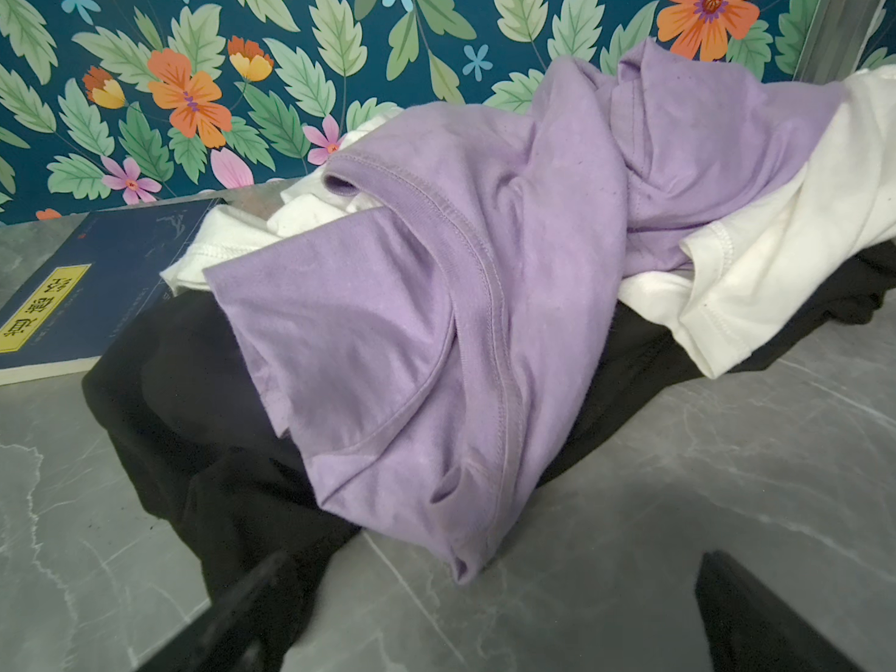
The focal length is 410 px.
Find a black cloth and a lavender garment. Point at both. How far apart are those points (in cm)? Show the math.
Black cloth: at (214, 474), depth ≈ 16.2 cm
Lavender garment: at (421, 322), depth ≈ 18.7 cm
Gap across the image ≈ 9.7 cm
Depth gap = 18.7 - 16.2 = 2.5 cm
Straight-line distance = √(gap across the image² + depth gap²) = √(9.7² + 2.5²) = 10.0 cm
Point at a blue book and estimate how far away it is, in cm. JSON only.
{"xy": [97, 283], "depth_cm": 33.0}
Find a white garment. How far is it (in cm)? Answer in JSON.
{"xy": [891, 179], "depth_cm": 19.0}
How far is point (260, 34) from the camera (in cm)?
37.0
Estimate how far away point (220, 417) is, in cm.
17.8
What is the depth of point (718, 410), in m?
0.194
